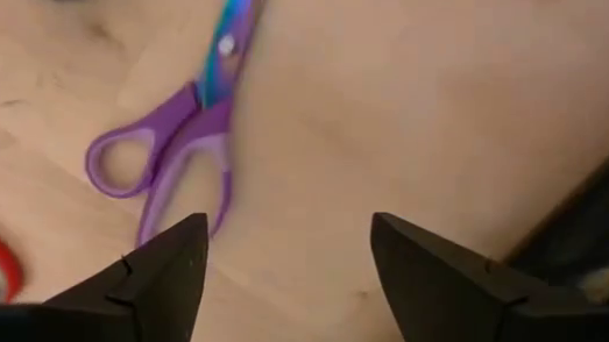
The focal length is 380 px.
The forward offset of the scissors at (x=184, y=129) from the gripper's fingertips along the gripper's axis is 79 millimetres.
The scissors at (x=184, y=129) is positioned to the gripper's left.
